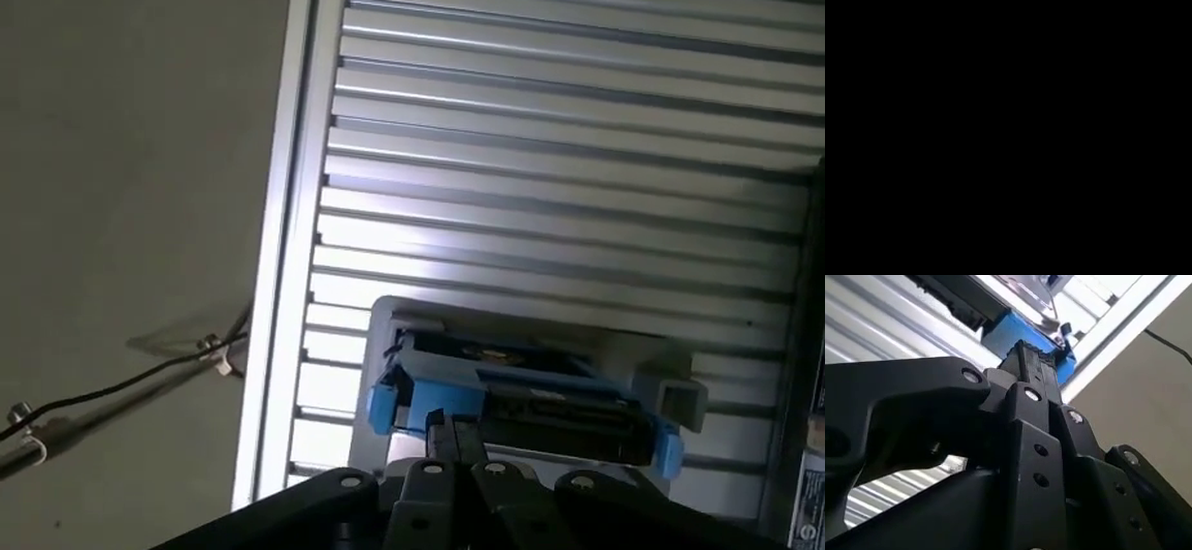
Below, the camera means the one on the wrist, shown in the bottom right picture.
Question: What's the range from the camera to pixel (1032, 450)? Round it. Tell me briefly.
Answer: It's roughly 4 inches from the lens.

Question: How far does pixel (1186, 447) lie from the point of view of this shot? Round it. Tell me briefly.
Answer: Its depth is about 44 inches.

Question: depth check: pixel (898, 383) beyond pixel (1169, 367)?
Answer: No

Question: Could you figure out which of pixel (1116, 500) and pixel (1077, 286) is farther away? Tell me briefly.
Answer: The more distant is pixel (1077, 286).

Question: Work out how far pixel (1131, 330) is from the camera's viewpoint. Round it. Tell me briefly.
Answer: 14 inches, roughly.

